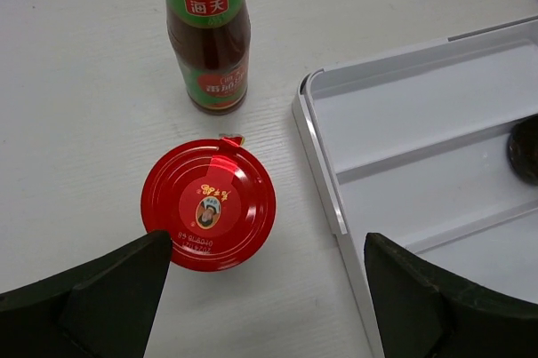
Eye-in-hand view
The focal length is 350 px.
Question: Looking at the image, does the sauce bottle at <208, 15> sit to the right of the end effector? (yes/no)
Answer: No

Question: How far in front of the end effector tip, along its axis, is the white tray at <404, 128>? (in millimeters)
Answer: ~176 millimeters

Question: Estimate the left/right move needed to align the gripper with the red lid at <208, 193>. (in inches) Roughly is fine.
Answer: Left: 1 inch

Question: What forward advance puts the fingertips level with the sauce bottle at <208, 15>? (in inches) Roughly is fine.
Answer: ~4 inches

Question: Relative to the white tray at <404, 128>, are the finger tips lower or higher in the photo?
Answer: Lower

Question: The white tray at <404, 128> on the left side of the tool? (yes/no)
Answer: No

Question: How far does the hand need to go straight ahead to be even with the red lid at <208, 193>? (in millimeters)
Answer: ~28 millimeters

